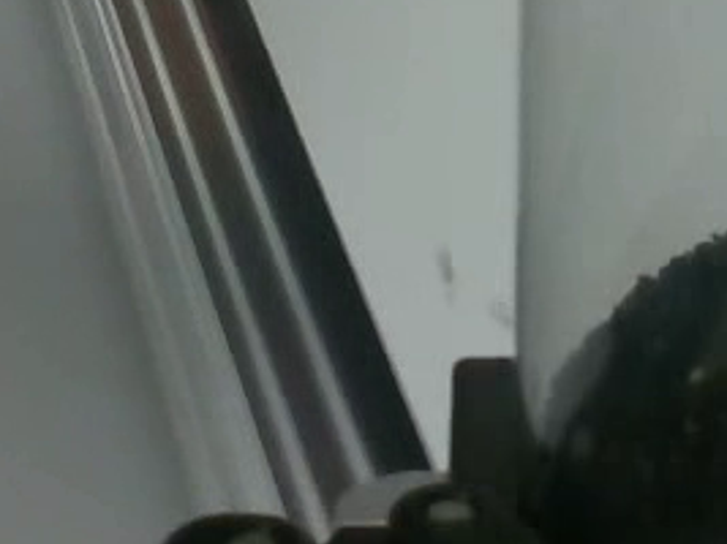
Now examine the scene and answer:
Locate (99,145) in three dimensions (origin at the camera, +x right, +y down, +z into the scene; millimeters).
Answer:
(-127, -62, 806)

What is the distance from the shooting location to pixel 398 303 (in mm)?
538

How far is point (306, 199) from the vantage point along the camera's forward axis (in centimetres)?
80.8

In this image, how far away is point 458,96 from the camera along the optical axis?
51.9cm

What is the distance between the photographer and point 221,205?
0.778 metres

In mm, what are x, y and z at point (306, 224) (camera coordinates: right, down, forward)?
(-28, -23, 797)

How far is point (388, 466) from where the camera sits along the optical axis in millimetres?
705

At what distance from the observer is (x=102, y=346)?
73.8 centimetres

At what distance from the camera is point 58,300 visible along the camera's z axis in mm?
743

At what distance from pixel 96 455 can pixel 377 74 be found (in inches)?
8.87

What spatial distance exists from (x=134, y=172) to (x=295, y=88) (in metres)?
0.194

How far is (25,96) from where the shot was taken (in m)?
0.821

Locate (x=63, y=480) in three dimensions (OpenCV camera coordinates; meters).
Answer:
(-0.118, 0.082, 0.680)

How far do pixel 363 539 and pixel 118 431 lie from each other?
58.1cm

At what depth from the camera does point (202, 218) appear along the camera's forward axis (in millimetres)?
771
